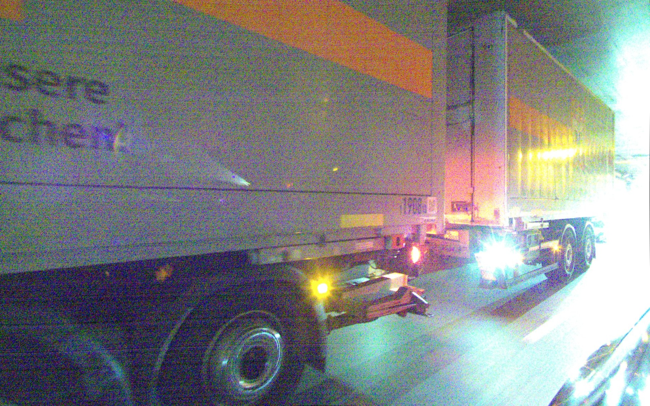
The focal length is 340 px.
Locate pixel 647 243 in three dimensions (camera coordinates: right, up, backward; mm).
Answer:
(12209, -1600, -12541)

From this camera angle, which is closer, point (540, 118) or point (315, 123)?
point (315, 123)

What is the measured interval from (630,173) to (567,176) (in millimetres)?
38944

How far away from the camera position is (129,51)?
1.54 m

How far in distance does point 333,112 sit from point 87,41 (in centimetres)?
146

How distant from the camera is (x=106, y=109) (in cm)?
150

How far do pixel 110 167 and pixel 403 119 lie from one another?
2282 millimetres

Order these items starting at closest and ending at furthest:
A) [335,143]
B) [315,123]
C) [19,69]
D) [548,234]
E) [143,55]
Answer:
[19,69] → [143,55] → [315,123] → [335,143] → [548,234]

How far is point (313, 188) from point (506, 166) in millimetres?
3287

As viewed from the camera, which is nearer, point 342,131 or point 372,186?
point 342,131

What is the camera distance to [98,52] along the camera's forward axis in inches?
58.4

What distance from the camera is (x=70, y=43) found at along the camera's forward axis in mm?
1401

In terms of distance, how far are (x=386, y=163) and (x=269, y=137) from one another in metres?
1.13

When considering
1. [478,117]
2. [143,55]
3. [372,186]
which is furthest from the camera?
[478,117]

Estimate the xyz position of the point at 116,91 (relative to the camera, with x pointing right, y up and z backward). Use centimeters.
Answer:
(-88, 45, -145)

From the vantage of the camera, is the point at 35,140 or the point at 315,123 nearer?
the point at 35,140

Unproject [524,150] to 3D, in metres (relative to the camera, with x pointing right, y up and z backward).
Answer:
(2.87, 0.66, -4.73)

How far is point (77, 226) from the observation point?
1.42m

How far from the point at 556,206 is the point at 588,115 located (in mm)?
2863

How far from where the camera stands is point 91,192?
4.78ft

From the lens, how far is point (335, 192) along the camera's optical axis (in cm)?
243

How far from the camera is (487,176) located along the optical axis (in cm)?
460

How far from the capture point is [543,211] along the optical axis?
17.7 ft
